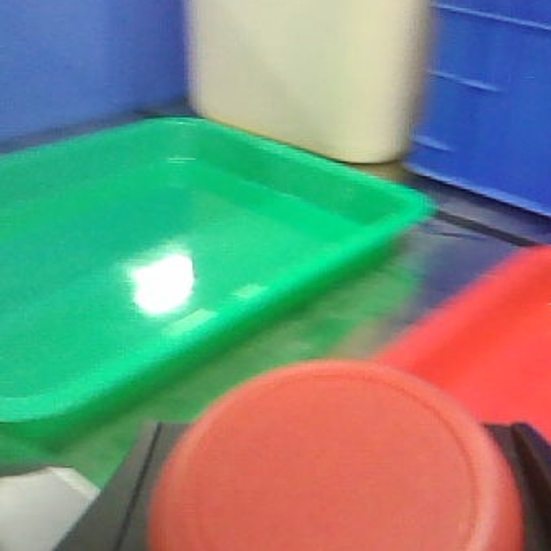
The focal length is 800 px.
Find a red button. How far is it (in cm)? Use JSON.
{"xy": [336, 530], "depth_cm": 7.9}
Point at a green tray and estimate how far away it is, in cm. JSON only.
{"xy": [33, 286], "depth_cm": 45.9}
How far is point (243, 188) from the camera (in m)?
0.604
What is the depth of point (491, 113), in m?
0.590
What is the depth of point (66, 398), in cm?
33.1
